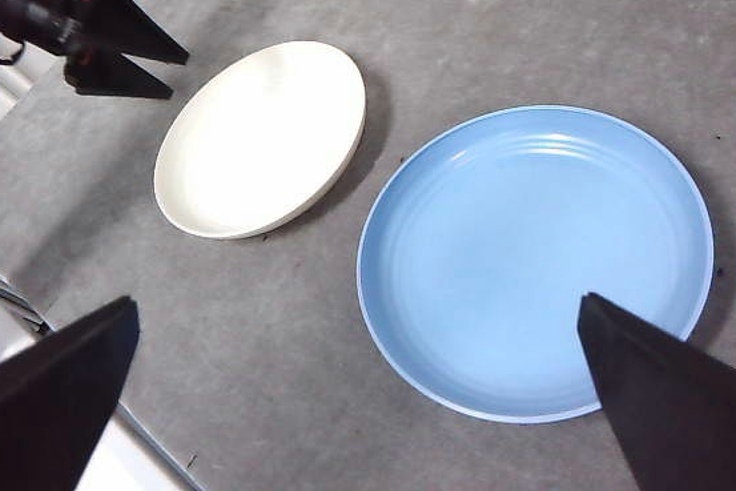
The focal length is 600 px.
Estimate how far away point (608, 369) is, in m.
0.11
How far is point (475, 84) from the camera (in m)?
0.46
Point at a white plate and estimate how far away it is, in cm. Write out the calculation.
Location: (261, 135)
Edges: (177, 227), (348, 56)
Apparent size = sqrt((348 - 177)**2 + (227 - 56)**2) = 242 px
Actual size ~ 19.7 cm
Depth = focal length * actual size / apparent size = 600 * 19.7 / 242 = 48.8 cm
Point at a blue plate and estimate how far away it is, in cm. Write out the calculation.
Location: (534, 257)
Edges: (395, 369), (669, 151)
Apparent size = sqrt((669 - 395)**2 + (369 - 151)**2) = 350 px
Actual size ~ 19.6 cm
Depth = focal length * actual size / apparent size = 600 * 19.6 / 350 = 33.6 cm
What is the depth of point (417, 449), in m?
0.33
